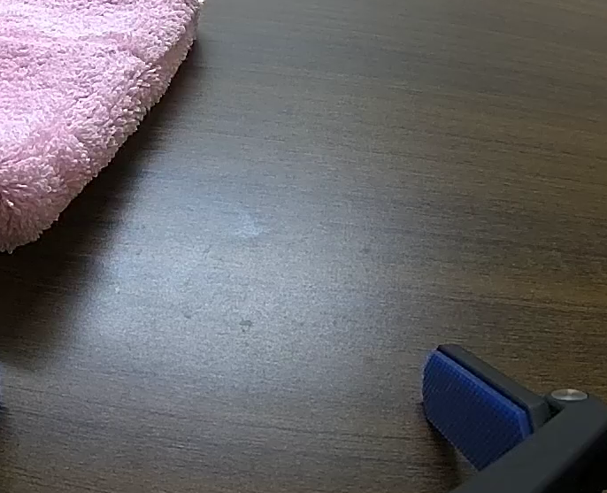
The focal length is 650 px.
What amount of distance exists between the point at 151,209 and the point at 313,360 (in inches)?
2.88

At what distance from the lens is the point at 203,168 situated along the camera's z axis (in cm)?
21.8

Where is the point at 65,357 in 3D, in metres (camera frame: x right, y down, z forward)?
(-0.059, 0.028, 0.156)

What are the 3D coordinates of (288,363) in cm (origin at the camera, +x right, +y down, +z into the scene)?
(-0.3, 2.9, 16.3)

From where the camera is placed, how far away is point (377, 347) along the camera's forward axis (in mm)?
169

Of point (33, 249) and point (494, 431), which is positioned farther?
point (33, 249)

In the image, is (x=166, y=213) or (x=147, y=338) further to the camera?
(x=166, y=213)

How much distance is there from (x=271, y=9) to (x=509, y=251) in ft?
0.628

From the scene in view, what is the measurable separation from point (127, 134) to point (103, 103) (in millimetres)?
14

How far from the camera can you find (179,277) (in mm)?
181

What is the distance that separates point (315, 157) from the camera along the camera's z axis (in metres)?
0.228

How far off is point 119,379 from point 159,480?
29mm

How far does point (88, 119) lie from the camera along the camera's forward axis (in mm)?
187

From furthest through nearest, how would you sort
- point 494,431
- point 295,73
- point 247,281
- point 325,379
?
1. point 295,73
2. point 247,281
3. point 325,379
4. point 494,431

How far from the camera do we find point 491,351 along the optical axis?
0.171 meters

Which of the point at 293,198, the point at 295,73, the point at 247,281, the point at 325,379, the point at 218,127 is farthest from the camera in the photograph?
the point at 295,73

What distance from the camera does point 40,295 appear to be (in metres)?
0.170

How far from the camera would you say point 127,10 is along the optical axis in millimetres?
245

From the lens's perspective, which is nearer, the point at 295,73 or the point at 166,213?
the point at 166,213

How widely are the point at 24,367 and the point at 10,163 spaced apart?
0.052 meters

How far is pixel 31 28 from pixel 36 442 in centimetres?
16.5

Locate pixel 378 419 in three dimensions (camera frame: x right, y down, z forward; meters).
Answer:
(0.018, 0.041, 0.153)

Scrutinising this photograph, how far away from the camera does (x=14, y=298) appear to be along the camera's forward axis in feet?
0.550
